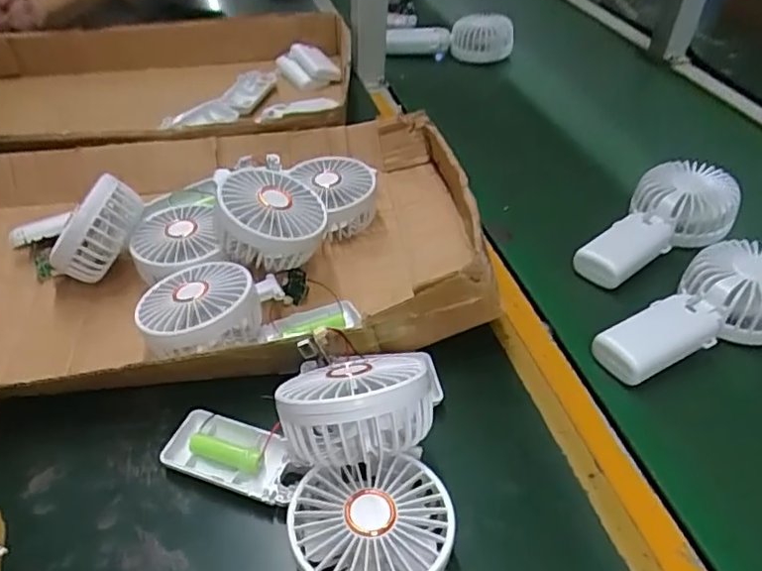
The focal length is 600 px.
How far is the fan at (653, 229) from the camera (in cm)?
52.9
